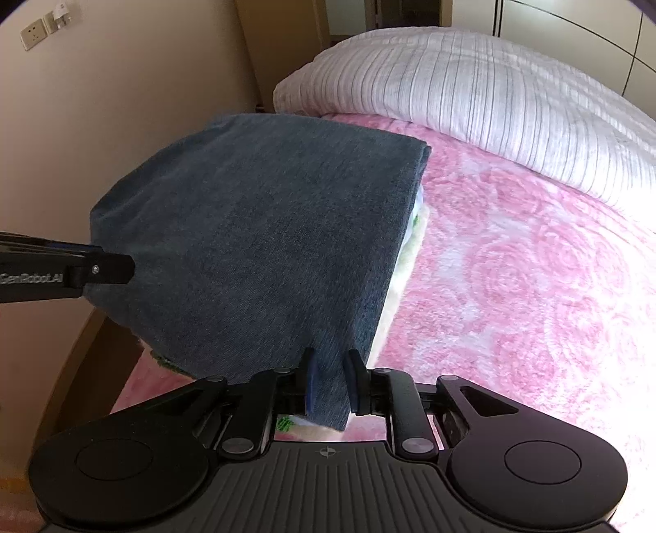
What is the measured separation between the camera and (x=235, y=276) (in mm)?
186

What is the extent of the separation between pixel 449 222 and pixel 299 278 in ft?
1.00

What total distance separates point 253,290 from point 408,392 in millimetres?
123

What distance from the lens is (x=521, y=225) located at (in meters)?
0.39

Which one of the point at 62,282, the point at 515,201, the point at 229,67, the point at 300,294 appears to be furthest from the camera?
the point at 229,67

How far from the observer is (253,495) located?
43mm

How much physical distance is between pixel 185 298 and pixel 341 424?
0.12 m

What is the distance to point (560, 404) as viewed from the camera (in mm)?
258

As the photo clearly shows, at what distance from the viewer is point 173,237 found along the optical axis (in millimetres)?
203

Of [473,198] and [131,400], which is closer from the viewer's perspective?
[131,400]

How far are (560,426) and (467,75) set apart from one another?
0.59 m

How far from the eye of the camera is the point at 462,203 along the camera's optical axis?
1.368ft

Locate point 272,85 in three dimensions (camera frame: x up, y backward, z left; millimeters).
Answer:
(992, -1264, 253)

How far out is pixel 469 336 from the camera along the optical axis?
1.045 ft

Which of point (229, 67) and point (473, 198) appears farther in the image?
point (229, 67)

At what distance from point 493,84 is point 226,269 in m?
0.56

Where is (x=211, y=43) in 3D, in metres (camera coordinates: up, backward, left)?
(1.054, -0.949, 0.486)

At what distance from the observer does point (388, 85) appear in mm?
451

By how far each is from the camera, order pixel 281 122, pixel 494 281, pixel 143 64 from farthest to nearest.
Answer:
pixel 143 64 → pixel 494 281 → pixel 281 122

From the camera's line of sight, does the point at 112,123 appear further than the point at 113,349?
No

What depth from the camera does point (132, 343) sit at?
3.094 feet

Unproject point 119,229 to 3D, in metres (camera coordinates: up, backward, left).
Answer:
(0.045, -0.209, 0.169)

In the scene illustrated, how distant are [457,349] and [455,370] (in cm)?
2.5
